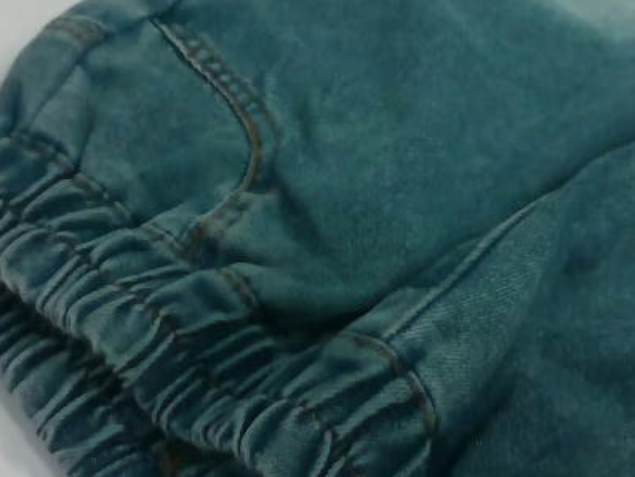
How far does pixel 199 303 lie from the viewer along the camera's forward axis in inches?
10.05

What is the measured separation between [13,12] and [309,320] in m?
0.16

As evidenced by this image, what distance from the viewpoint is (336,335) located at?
259 mm

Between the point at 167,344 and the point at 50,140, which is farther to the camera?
the point at 50,140

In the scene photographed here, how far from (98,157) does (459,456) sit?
135 mm

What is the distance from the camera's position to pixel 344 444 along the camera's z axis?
22.7cm

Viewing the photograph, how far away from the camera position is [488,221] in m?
0.30

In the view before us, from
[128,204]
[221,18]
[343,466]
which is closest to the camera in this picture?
[343,466]

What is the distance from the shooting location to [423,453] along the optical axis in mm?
236

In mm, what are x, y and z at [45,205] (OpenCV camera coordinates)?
(-76, -9, 270)

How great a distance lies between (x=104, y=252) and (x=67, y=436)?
52 millimetres

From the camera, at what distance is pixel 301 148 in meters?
0.31

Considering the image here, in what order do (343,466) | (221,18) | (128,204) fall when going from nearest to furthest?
(343,466) < (128,204) < (221,18)

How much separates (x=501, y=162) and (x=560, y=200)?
0.02m

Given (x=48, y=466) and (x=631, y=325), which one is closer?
(x=48, y=466)

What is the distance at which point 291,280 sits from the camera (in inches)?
10.66

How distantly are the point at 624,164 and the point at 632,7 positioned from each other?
0.334 ft

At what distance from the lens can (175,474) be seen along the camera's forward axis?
0.775ft

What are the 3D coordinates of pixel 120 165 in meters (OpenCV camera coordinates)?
(-0.058, -0.022, 0.289)

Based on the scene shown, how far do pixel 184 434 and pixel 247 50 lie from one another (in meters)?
0.15

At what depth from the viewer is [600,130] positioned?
337mm

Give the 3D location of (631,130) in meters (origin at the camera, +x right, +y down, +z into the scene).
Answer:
(0.106, -0.037, 0.340)
